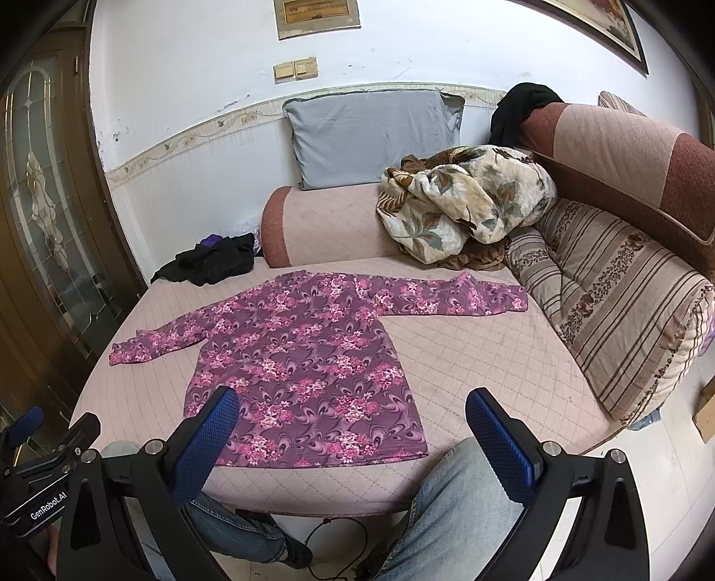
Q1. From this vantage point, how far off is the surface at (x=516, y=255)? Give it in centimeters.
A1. 70.4

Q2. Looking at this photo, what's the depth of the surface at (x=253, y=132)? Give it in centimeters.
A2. 88.9

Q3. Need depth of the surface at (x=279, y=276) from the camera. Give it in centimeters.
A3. 78.5

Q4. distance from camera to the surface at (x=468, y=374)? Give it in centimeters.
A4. 46.6

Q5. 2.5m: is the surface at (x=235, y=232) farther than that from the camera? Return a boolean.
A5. False

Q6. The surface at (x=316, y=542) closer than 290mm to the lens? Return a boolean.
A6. False

